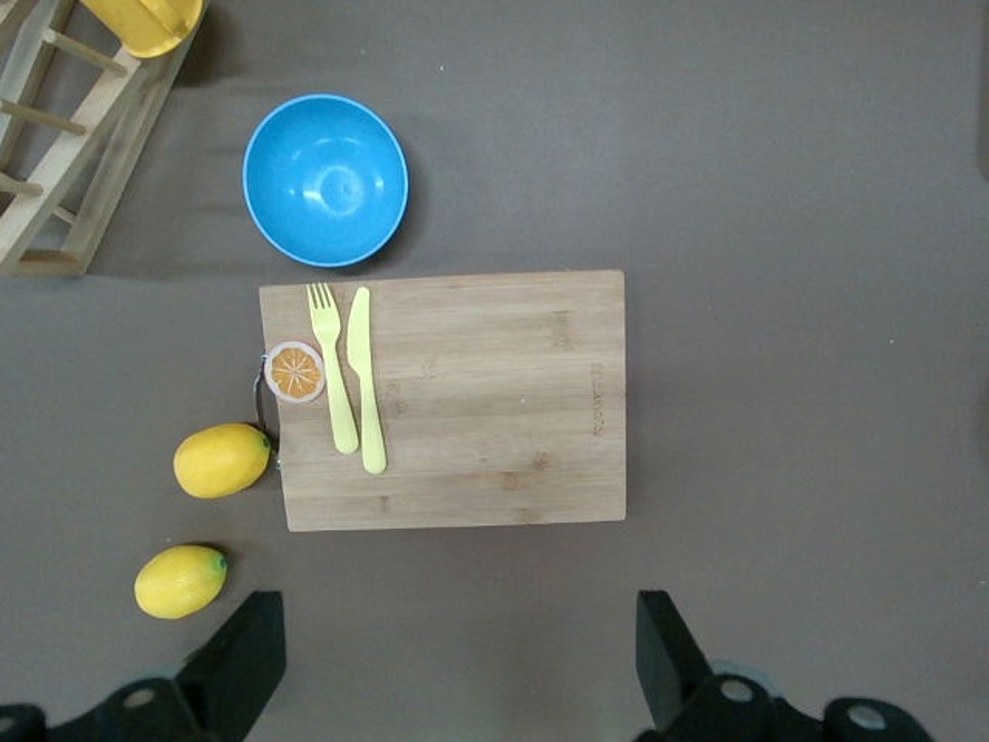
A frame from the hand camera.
Prompt: Placing ten identical items end to end, which would make the shorter row: ten of the blue bowl near (325, 163) or the orange-slice disc?
Response: the orange-slice disc

Prompt: If the left half of the photo were blacked out, could you still see the orange-slice disc?
Response: no

Prompt: Is the orange-slice disc lost if only the right half of the frame is kept?
Response: yes

Prompt: Which would need the smaller protective sleeve, the blue bowl near (325, 163) or the orange-slice disc?
Response: the orange-slice disc

